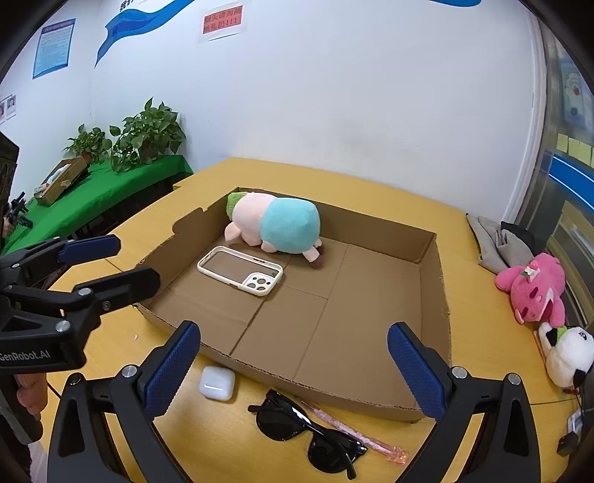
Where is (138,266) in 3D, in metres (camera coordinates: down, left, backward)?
(0.015, 0.239, -0.289)

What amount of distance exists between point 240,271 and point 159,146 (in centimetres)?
99.6

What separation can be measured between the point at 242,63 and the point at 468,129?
959mm

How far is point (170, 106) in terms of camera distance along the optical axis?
36.85 inches

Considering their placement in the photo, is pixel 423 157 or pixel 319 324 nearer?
pixel 319 324

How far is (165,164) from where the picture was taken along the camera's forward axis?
3.331ft

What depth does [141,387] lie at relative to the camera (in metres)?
0.056

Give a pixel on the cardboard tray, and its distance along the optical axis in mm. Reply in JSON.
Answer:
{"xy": [433, 260], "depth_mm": 366}

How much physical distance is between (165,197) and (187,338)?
71.4 centimetres

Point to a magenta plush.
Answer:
[533,288]

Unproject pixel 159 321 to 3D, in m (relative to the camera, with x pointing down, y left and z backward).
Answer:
(0.080, 0.165, -0.235)

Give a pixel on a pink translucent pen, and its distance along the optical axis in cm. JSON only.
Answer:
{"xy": [356, 435], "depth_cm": 19.6}

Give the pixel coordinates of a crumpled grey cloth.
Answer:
(498,243)

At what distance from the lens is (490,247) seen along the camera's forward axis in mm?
483

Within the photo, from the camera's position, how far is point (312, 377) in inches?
10.27

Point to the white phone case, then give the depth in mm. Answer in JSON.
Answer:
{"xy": [241, 270], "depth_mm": 398}

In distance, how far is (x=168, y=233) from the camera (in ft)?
1.611

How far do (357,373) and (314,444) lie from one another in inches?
4.40

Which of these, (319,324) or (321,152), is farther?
(321,152)

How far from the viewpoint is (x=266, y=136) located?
896 mm

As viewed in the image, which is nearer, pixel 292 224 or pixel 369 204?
pixel 292 224

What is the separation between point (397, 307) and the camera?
356 millimetres

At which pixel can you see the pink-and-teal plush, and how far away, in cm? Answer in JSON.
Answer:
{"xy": [277, 223], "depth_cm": 37.8}
